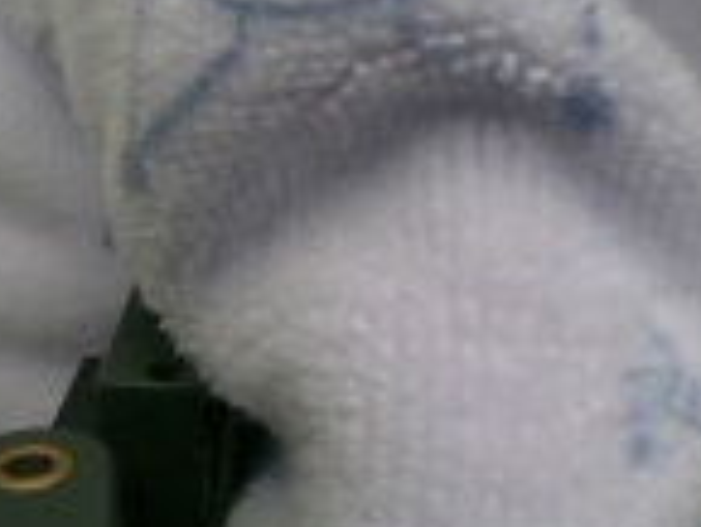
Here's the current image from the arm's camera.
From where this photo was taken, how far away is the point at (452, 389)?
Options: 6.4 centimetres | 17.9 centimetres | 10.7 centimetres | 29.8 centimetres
6.4 centimetres
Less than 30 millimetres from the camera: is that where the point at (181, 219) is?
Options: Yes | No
No
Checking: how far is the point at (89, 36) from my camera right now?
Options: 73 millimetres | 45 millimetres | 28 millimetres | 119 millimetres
73 millimetres
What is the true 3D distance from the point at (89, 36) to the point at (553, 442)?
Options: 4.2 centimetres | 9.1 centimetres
4.2 centimetres
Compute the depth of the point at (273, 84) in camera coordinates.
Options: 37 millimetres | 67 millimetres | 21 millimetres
67 millimetres
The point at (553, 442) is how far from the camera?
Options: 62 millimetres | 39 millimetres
62 millimetres
